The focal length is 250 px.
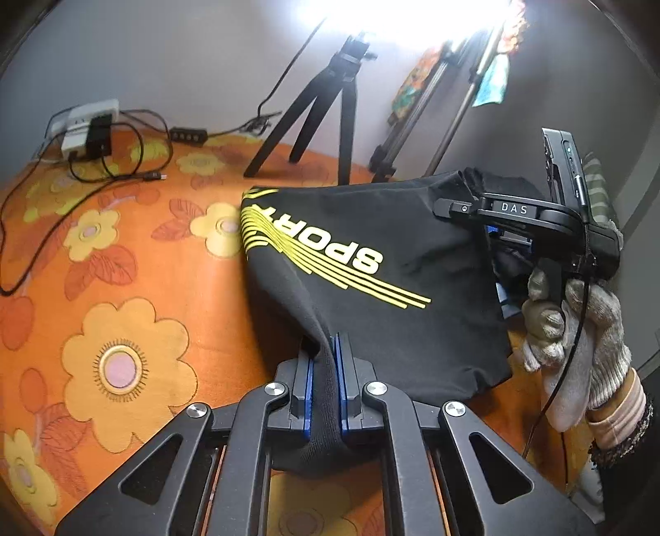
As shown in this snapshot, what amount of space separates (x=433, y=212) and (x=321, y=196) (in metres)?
0.12

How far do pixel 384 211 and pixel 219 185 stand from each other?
185mm

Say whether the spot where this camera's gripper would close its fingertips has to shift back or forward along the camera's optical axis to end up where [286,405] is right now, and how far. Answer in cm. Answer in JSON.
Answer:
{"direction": "back", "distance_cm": 5.6}

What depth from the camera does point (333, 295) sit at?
18.2cm

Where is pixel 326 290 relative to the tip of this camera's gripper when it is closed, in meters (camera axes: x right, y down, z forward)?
(0.002, -0.023, 0.053)

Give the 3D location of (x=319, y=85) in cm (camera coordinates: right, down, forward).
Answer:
(-0.5, -19.8, 21.1)

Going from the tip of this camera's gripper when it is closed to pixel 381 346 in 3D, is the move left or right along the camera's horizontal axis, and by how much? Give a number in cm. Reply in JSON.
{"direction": "right", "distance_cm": 4.0}

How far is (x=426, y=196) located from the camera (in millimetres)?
237

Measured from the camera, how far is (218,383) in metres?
0.14

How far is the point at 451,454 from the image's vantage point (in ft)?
0.16

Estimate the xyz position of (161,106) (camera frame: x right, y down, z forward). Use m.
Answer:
(-0.266, -0.276, 0.281)

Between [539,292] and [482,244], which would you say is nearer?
[539,292]

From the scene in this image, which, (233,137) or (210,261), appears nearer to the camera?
(210,261)

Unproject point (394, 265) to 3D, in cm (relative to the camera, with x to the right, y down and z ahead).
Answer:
(6.1, -0.8, 21.8)

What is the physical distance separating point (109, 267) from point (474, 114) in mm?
590

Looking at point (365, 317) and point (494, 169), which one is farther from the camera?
point (494, 169)

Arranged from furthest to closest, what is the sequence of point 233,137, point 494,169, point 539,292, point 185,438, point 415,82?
point 494,169, point 233,137, point 415,82, point 539,292, point 185,438

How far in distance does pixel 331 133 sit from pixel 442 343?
36.9 cm

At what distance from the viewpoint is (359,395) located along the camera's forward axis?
77 mm

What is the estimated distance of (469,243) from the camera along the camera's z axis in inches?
8.61

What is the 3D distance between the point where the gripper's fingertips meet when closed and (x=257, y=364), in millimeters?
54

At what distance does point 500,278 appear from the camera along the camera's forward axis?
279mm

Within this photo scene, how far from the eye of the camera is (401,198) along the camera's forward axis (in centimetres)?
24.5

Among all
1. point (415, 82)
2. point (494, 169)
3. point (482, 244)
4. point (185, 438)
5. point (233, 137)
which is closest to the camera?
point (185, 438)

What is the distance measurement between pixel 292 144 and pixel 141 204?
279 mm

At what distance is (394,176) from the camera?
456mm

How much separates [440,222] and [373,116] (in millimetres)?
254
